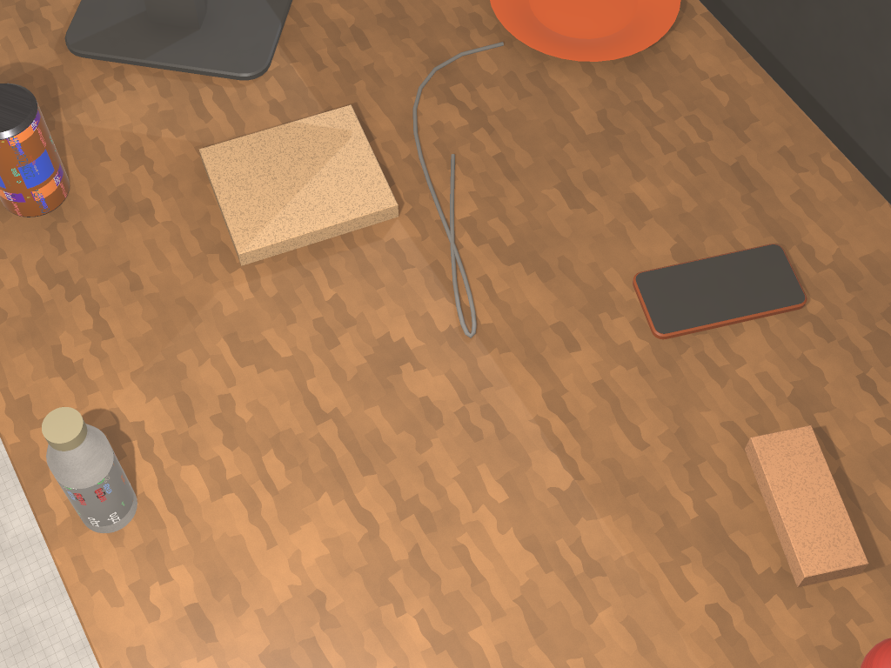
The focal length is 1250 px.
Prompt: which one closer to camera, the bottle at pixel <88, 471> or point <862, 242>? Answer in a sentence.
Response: Between the bottle at pixel <88, 471> and point <862, 242>, the one that comes first in depth is the bottle at pixel <88, 471>.

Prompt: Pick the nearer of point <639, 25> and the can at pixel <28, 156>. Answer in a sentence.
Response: Between point <639, 25> and the can at pixel <28, 156>, the one more in the foreground is the can at pixel <28, 156>.

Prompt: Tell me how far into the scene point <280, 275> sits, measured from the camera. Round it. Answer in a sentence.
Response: Point <280, 275> lies at roughly 116 cm from the camera.

